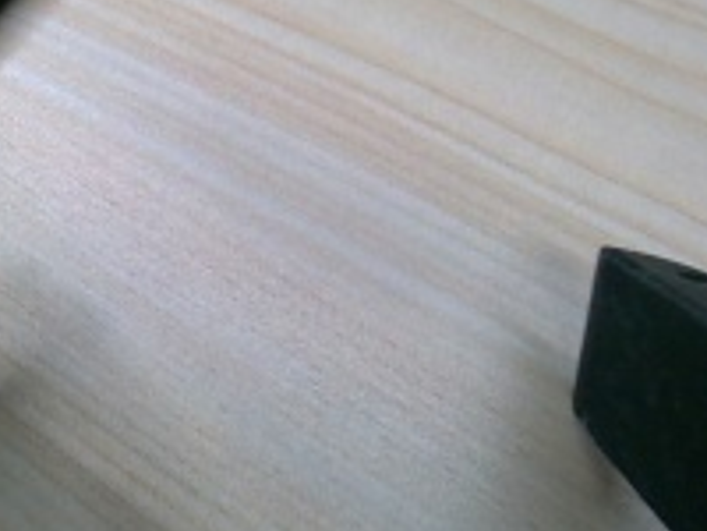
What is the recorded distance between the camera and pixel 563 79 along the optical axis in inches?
5.45

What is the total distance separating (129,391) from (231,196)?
34 millimetres

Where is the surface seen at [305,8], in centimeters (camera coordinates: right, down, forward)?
(-0.9, -4.6, 13.6)

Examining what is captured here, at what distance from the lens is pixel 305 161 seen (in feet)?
0.40

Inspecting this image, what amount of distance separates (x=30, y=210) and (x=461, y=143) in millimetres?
69

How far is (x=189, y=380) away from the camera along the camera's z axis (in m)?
0.10

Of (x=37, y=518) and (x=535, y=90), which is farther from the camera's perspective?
(x=535, y=90)

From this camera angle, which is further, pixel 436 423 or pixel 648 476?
pixel 436 423

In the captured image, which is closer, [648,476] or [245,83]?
[648,476]

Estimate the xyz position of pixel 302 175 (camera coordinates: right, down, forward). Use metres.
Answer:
(-0.008, -0.014, 0.121)

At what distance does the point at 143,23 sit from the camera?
0.13 m

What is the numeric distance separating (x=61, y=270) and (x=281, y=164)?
1.49 inches

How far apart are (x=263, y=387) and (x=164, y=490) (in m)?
0.02

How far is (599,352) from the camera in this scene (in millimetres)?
91

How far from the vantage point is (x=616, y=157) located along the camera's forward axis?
13.3cm

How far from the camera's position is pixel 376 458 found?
0.10 m

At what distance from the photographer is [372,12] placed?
139mm

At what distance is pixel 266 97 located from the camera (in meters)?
0.13

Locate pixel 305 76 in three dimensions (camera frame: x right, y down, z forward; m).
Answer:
(-0.008, -0.032, 0.130)

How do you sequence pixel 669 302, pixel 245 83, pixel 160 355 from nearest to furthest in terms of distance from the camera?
pixel 669 302 < pixel 160 355 < pixel 245 83

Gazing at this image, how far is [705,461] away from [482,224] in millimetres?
54

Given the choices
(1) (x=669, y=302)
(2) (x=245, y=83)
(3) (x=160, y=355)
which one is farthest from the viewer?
(2) (x=245, y=83)

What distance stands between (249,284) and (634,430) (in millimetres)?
52
